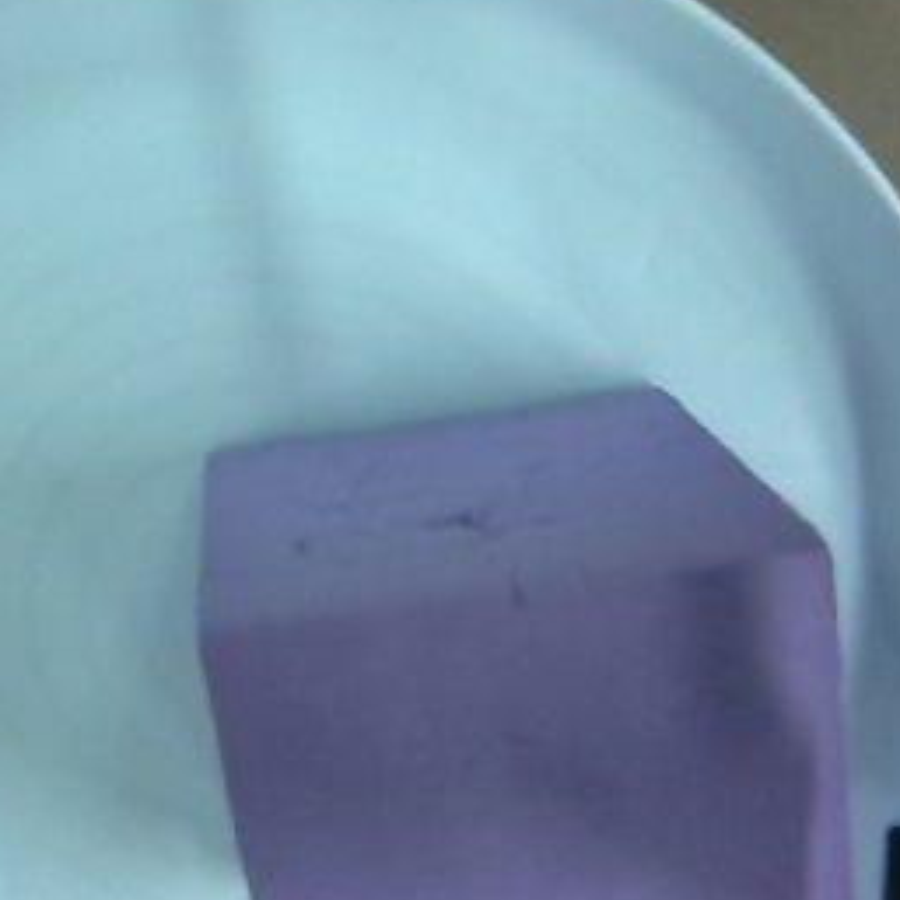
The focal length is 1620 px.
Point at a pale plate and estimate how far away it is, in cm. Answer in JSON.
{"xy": [159, 169], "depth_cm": 20.1}
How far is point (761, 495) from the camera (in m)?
0.162
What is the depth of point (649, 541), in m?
0.154
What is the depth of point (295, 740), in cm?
14.9
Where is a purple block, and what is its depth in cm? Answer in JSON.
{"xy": [523, 649], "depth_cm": 14.8}
